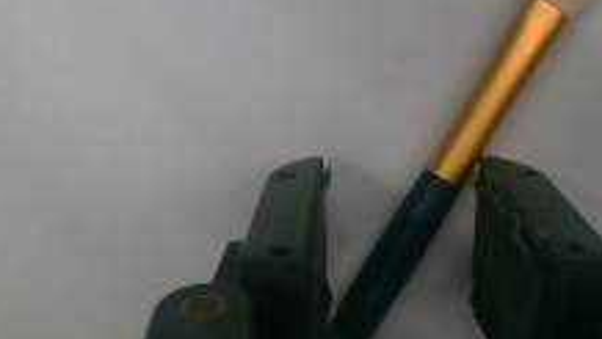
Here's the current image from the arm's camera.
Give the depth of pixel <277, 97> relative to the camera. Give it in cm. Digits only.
10.9
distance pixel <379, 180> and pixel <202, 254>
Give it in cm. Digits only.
3.5
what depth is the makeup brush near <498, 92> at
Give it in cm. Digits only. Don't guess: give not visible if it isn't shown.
10.3
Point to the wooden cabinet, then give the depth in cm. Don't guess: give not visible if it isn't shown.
not visible
